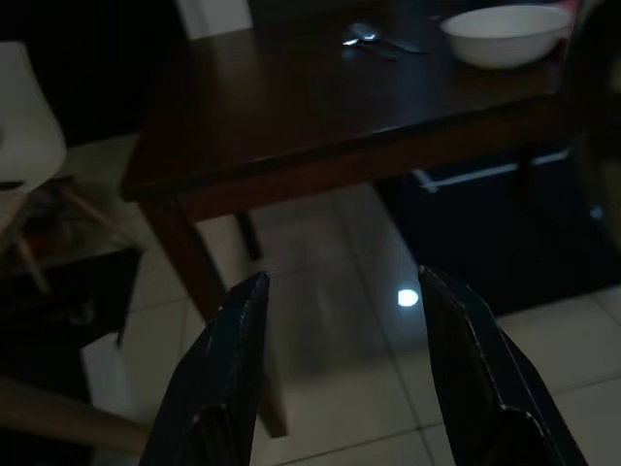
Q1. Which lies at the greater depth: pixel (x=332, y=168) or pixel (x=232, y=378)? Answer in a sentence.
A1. Pixel (x=332, y=168) is farther.

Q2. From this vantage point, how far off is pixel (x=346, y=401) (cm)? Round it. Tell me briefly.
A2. Looks like 87cm.

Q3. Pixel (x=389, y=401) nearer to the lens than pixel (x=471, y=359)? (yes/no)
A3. no

